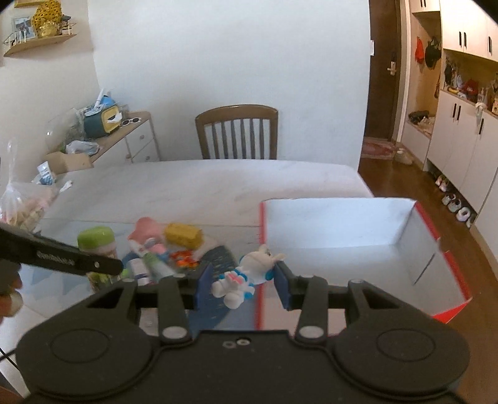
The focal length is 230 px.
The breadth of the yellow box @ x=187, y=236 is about 0.04 m.
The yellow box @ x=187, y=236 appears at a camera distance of 0.42 m.
